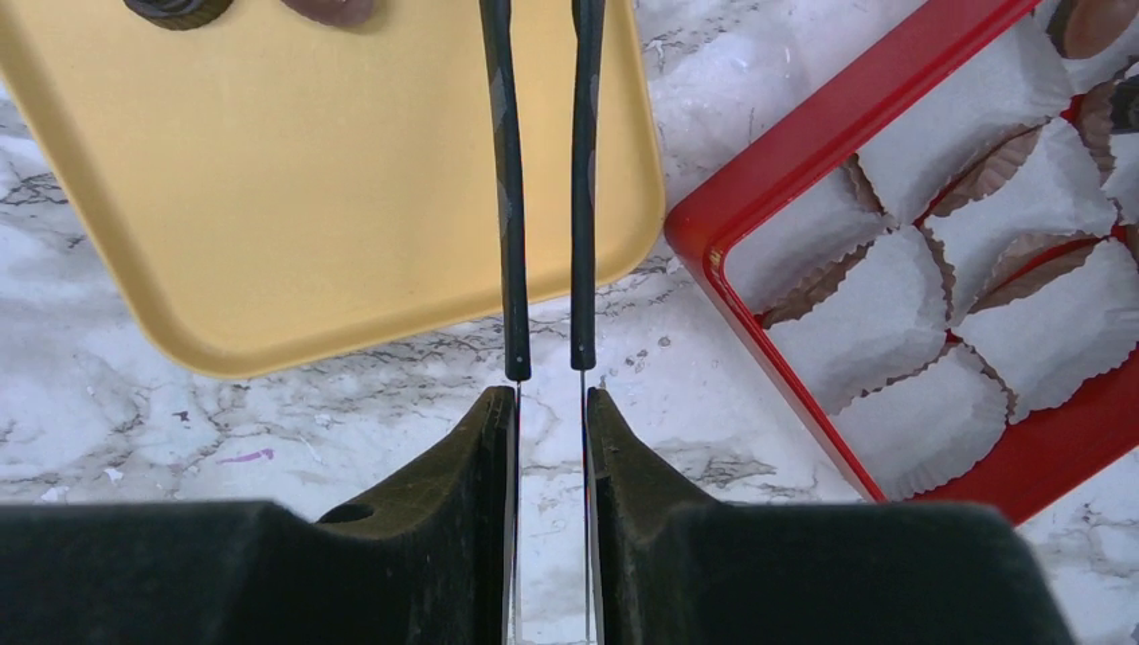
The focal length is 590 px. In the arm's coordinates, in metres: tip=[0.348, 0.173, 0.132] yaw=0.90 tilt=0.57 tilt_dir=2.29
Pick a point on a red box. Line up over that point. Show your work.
Red box: pixel (1069, 440)
Going straight down, the gripper lands at: (533, 291)
Offset right in the picture ≈ 0.247 m
Offset up in the picture ≈ -0.073 m
Picture right, in the arm's axes = (cos(yaw), sin(yaw)) = (cos(0.90), sin(0.90)) = (0.622, 0.783)
Picture up, in the arm's axes = (-sin(yaw), cos(yaw)) = (-0.783, 0.622)
Move = offset right × picture right + offset up × picture up = 0.247 × (0.622, 0.783) + (-0.073) × (-0.783, 0.622) = (0.211, 0.148) m
Target = tip + move = (0.348, 0.173) + (0.211, 0.148) = (0.559, 0.321) m
Length of the move = √(0.211² + 0.148²) = 0.258 m
Lined up before the move (within 0.02 m)? 0.258 ≥ 0.02, so no
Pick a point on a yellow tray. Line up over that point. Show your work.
Yellow tray: pixel (266, 141)
Going straight down, the gripper lands at: (533, 291)
Offset right in the picture ≈ -0.102 m
Offset up in the picture ≈ 0.064 m
Picture right, in the arm's axes = (cos(yaw), sin(yaw)) = (cos(0.90), sin(0.90)) = (0.622, 0.783)
Picture up, in the arm's axes = (-sin(yaw), cos(yaw)) = (-0.783, 0.622)
Move = offset right × picture right + offset up × picture up = -0.102 × (0.622, 0.783) + 0.064 × (-0.783, 0.622) = (-0.114, -0.040) m
Target = tip + move = (0.348, 0.173) + (-0.114, -0.040) = (0.234, 0.133) m
Length of the move = √((-0.114)² + (-0.040)²) = 0.121 m
Lined up before the move (within 0.02 m)? 0.121 ≥ 0.02, so no
